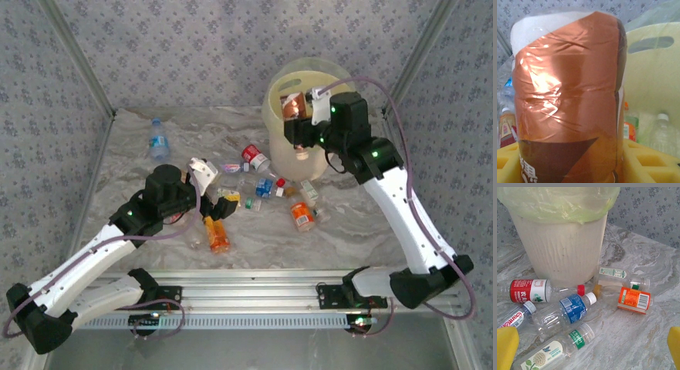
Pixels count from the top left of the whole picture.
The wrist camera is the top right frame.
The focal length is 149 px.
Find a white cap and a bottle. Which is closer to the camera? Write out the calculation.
White cap: at (662, 117), depth ≈ 43.3 cm
Bottle: at (566, 95), depth ≈ 5.5 cm
Compare the depths: 5.5 < 43.3
Answer: bottle
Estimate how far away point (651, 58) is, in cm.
32.3
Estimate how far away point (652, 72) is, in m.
0.35
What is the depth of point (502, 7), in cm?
65.0
